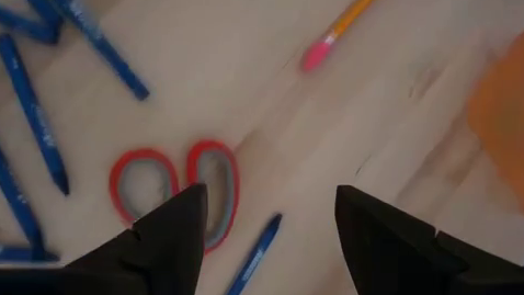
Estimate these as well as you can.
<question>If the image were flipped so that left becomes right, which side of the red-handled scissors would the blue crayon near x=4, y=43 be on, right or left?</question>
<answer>Right</answer>
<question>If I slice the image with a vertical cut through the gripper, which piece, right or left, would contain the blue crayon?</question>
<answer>Left</answer>
